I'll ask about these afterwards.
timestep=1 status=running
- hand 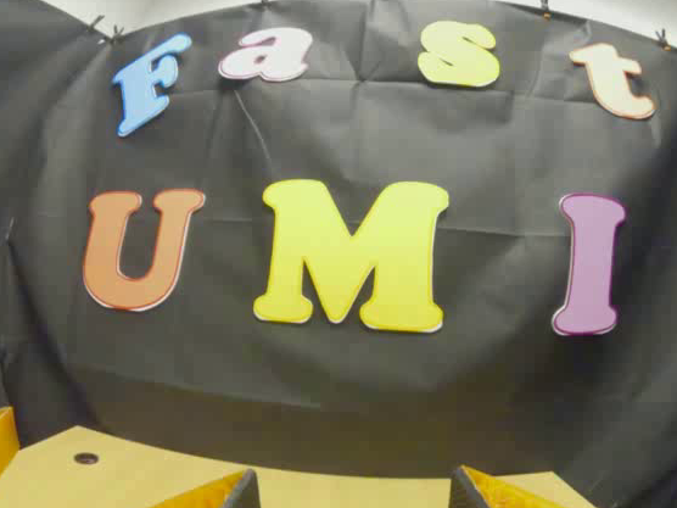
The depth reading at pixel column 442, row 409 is 25 in.
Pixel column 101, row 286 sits 28 in from the camera.
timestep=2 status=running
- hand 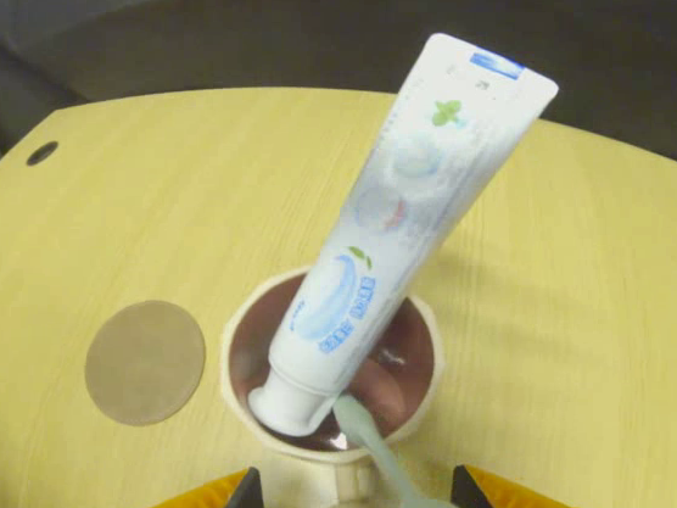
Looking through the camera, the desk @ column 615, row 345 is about 8 in away.
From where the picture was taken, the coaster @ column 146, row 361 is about 9 in away.
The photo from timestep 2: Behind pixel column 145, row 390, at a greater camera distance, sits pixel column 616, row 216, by 3 in.
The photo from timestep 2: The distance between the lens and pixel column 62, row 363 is 9 in.
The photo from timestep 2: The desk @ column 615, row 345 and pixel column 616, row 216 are 6 in apart.
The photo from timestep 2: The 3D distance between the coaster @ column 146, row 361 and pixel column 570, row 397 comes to 10 in.
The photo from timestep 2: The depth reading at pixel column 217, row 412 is 8 in.
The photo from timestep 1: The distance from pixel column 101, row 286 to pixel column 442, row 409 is 29 in.
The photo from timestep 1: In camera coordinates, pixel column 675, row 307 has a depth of 24 in.
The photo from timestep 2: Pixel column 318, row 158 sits 13 in from the camera.
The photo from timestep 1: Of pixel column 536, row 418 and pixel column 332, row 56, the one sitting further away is pixel column 332, row 56.
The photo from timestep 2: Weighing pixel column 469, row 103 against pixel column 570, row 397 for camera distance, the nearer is pixel column 469, row 103.
